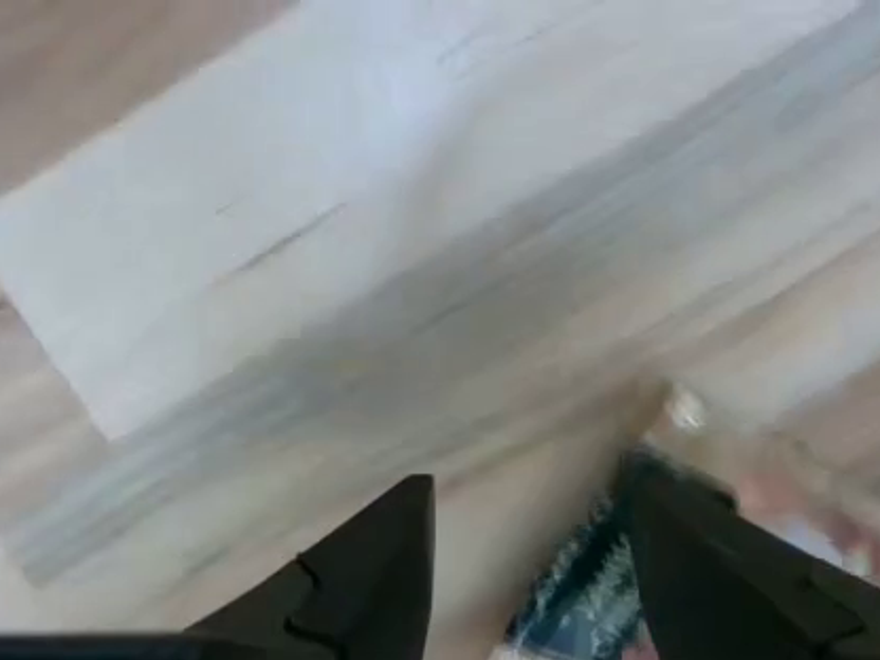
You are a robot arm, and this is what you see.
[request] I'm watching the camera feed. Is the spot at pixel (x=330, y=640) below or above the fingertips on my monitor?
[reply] below
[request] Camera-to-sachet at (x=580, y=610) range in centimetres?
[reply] approx. 12.6 cm
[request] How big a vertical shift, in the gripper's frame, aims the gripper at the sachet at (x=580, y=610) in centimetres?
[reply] 2.7 cm down
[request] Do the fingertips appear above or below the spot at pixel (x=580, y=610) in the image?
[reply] above
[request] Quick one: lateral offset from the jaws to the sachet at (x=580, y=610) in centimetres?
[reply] 1.0 cm to the right
